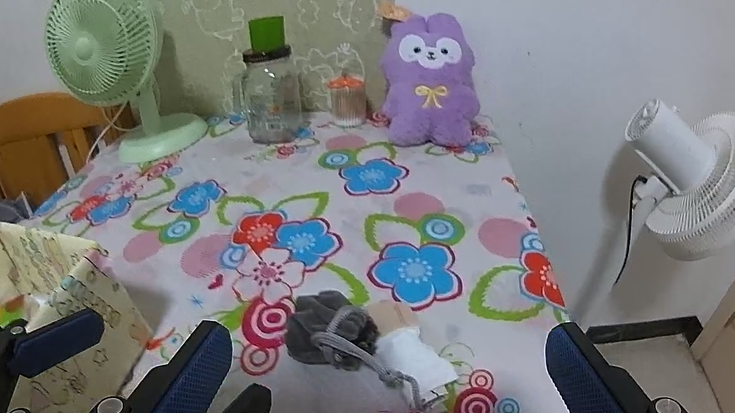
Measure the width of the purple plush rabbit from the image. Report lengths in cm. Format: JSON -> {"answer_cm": 12}
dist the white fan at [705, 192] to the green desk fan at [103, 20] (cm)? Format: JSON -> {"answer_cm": 91}
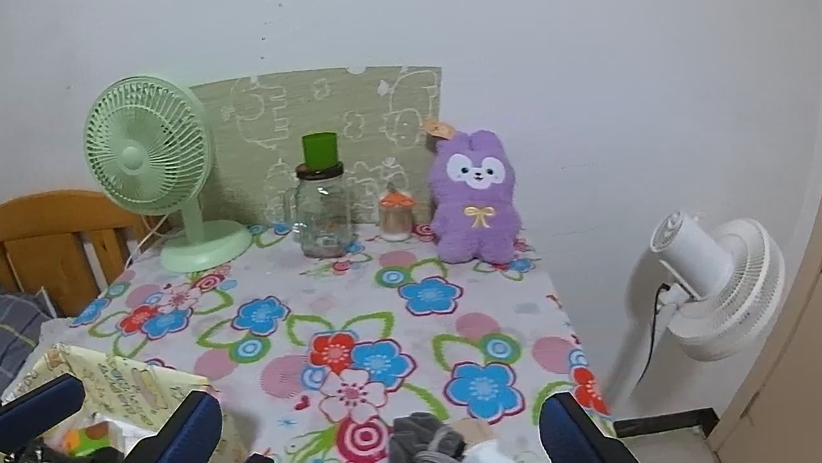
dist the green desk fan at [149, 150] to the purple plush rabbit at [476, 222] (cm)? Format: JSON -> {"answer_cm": 47}
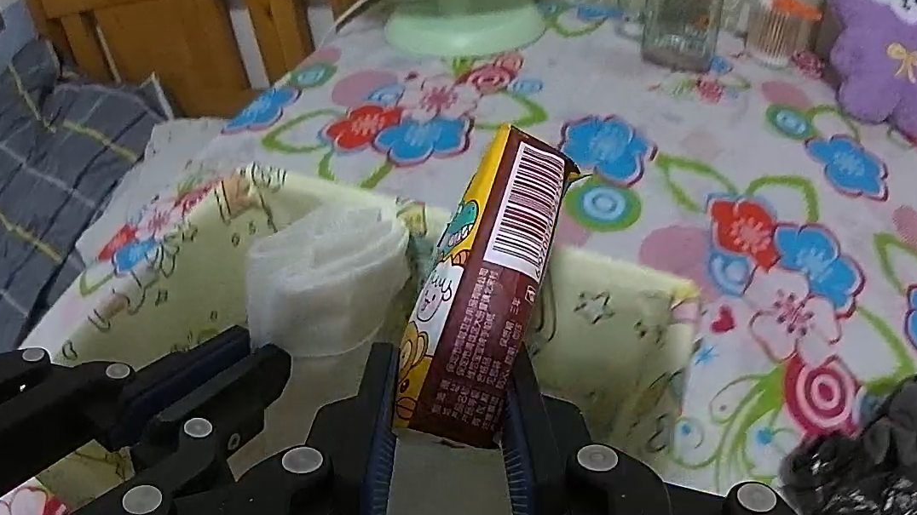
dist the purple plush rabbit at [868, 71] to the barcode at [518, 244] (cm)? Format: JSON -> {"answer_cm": 48}
